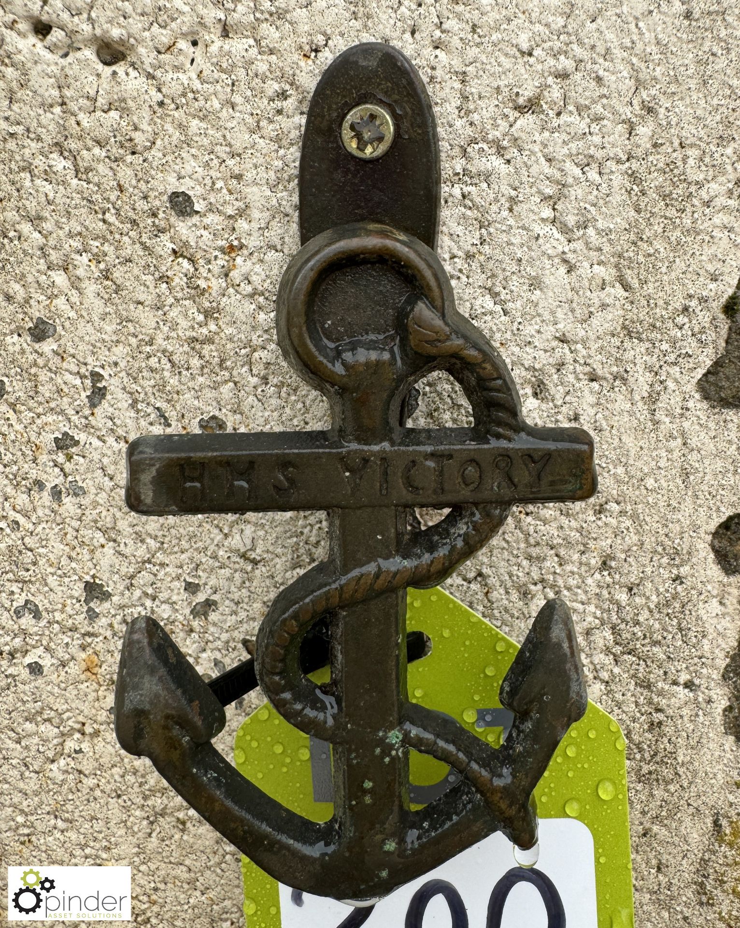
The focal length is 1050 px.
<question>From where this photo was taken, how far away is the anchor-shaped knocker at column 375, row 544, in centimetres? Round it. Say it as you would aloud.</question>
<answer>sixteen centimetres</answer>
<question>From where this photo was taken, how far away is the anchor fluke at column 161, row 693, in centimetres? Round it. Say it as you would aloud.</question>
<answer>sixteen centimetres</answer>
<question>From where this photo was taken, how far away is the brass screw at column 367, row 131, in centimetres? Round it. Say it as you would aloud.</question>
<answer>seventeen centimetres</answer>
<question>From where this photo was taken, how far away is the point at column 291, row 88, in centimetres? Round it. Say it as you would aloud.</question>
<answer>eighteen centimetres</answer>
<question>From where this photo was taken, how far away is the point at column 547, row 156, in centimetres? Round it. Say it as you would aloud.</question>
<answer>eighteen centimetres</answer>
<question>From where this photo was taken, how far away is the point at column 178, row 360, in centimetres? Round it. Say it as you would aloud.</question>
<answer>nineteen centimetres</answer>
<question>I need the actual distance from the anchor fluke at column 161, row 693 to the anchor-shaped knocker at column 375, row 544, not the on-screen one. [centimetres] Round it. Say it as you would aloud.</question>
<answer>four centimetres</answer>
